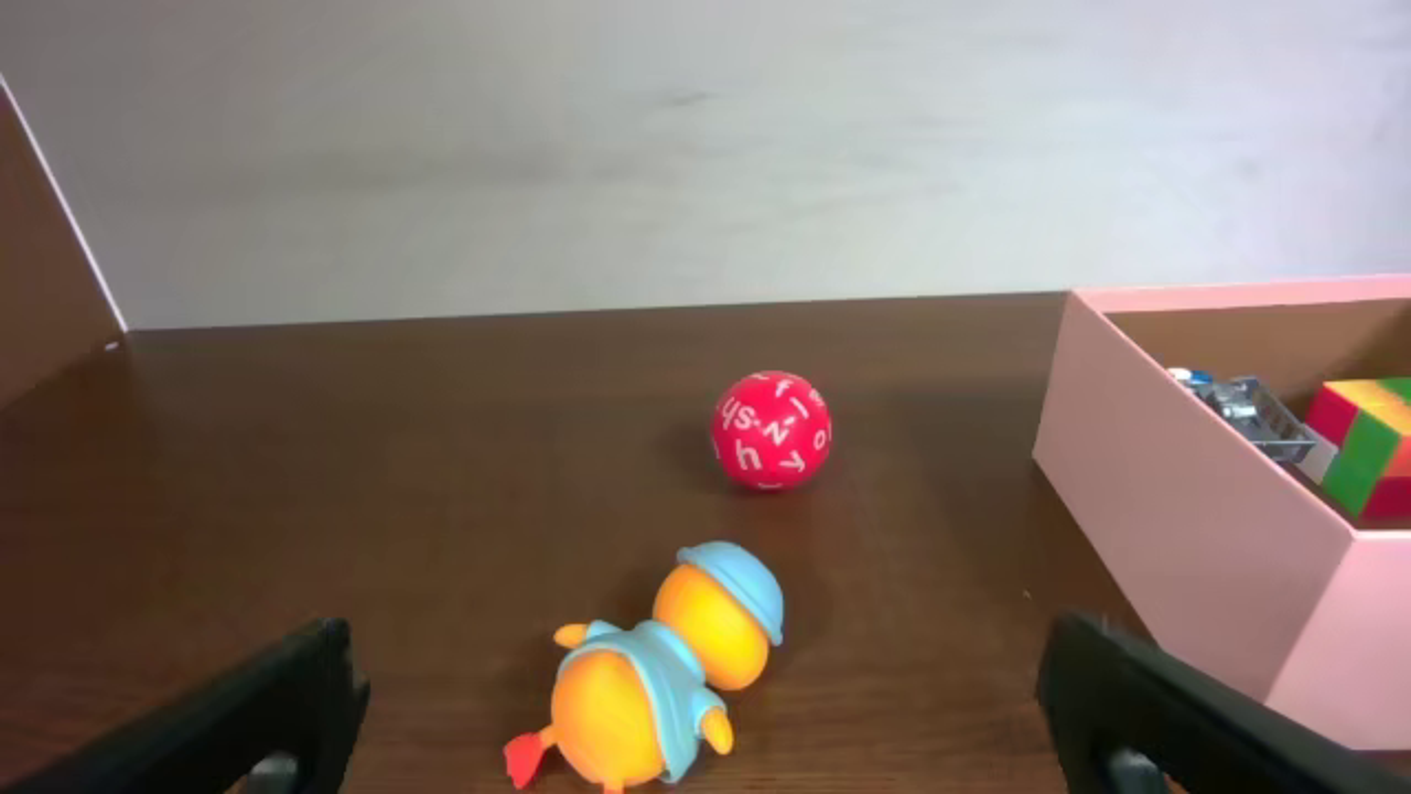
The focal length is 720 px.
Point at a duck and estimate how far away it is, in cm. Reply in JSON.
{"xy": [664, 664], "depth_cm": 25.4}
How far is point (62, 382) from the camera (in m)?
0.579
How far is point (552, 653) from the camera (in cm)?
31.3
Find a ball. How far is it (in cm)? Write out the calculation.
Pixel: (770, 431)
Endpoints: (711, 430), (832, 430)
Size in pixels = 832 - 711 = 121 px
Real size ~ 6.5 cm
Distance = focal length * real size / size in pixels = 720 * 6.5 / 121 = 38.7 cm
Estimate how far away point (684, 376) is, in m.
0.528
